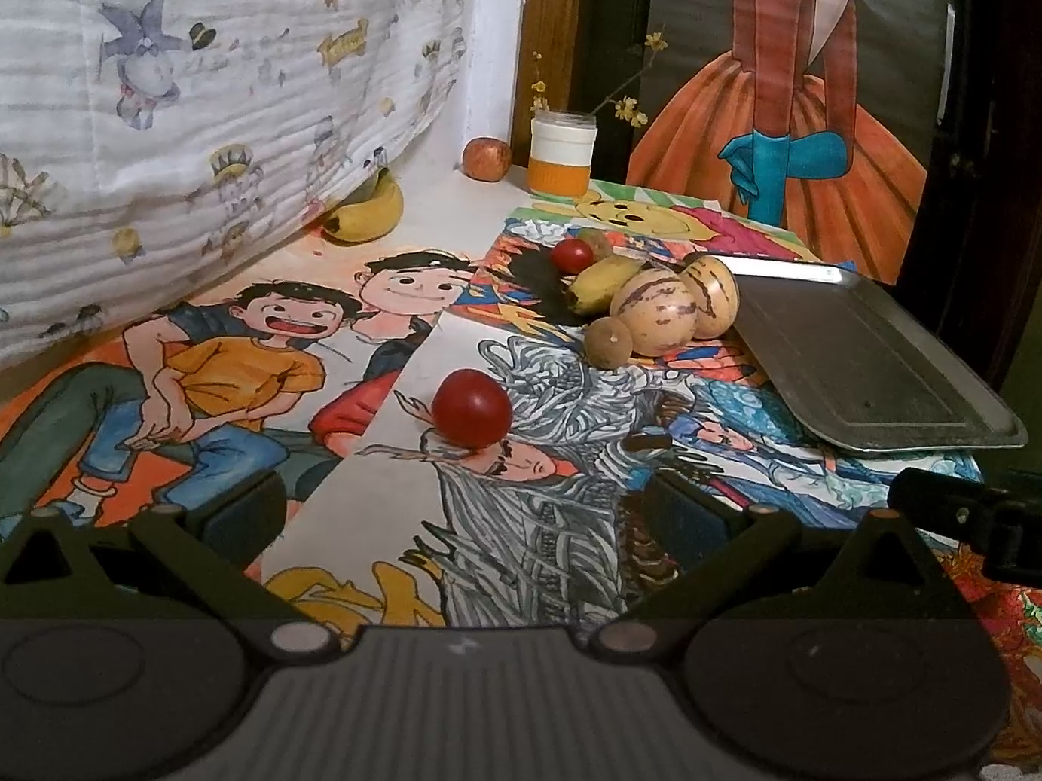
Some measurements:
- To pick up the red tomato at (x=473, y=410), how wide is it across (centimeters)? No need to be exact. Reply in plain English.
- The true width of the red tomato at (x=473, y=410) is 3 cm.
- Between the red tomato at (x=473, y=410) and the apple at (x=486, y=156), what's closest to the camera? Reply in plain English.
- The red tomato at (x=473, y=410) and the apple at (x=486, y=156) differ in depth, and the closer of them is the red tomato.
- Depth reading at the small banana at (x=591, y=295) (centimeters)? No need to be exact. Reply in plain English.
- The small banana at (x=591, y=295) has a depth from the camera of 35 cm.
